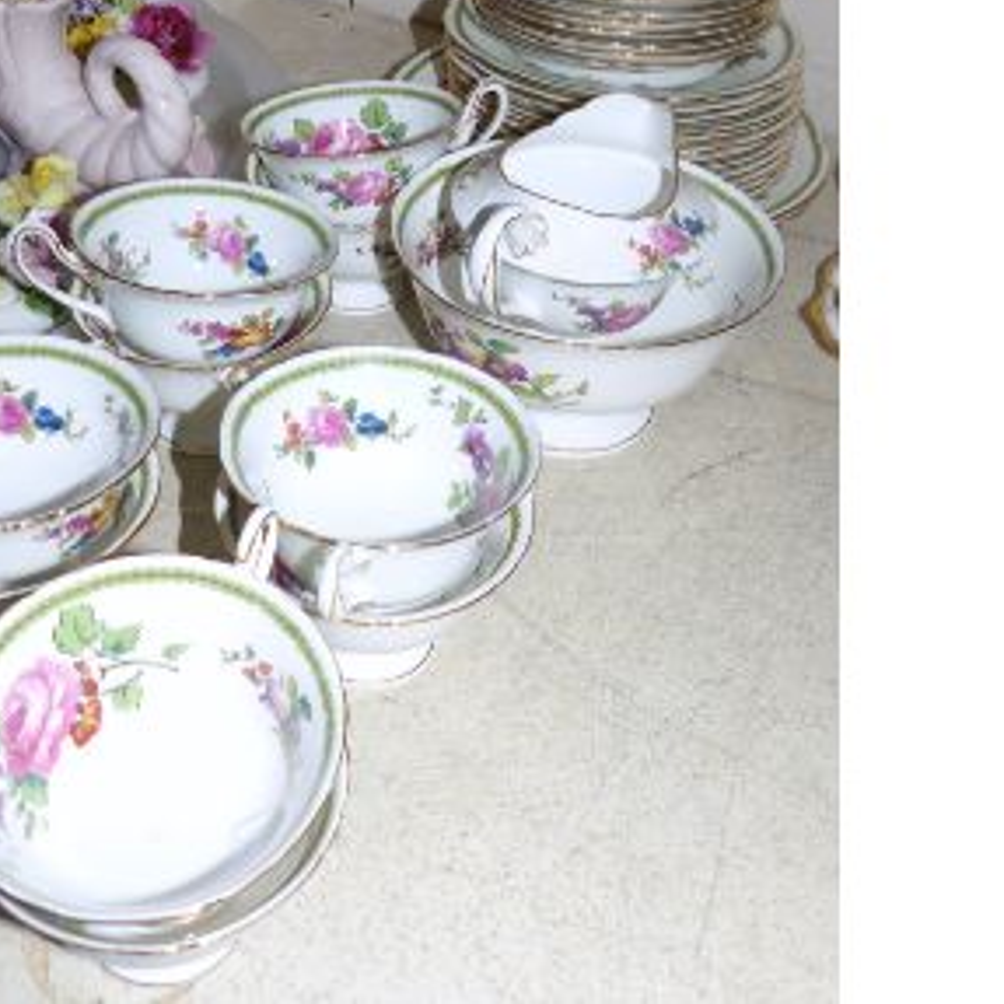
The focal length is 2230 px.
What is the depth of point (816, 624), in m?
0.600
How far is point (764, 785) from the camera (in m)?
0.556
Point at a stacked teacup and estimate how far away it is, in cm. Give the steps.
Position in the image: (145, 757)
Opposite edges: (33, 928), (274, 526)
Size in the image = √((274 − 33)² + (928 − 526)²) = 469 px
Actual size ≈ 11.1 cm
Depth = focal length × actual size / size in the image = 2230 × 11.1 / 469 = 52.8 cm
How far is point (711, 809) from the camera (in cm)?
54.9
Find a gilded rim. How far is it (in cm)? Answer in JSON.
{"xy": [120, 578], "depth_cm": 53.7}
